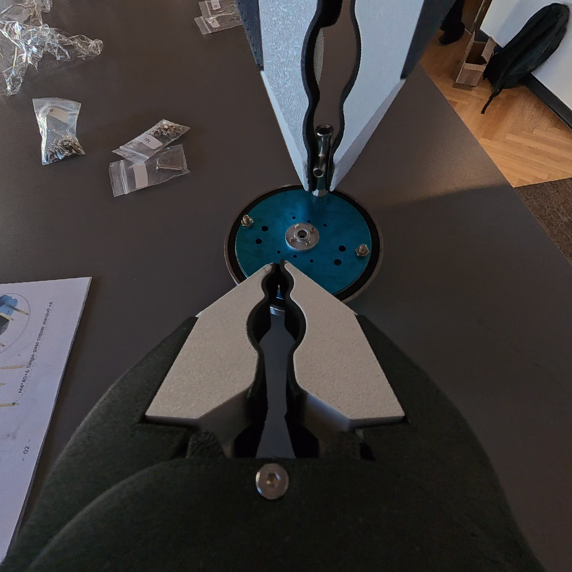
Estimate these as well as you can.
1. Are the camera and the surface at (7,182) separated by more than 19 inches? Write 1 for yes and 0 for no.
0
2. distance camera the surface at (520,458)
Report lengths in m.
0.131
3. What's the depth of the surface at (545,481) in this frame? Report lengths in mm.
127
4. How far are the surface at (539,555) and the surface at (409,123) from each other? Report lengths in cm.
29.1
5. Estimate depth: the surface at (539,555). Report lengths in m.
0.115
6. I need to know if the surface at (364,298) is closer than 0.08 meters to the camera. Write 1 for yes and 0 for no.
0
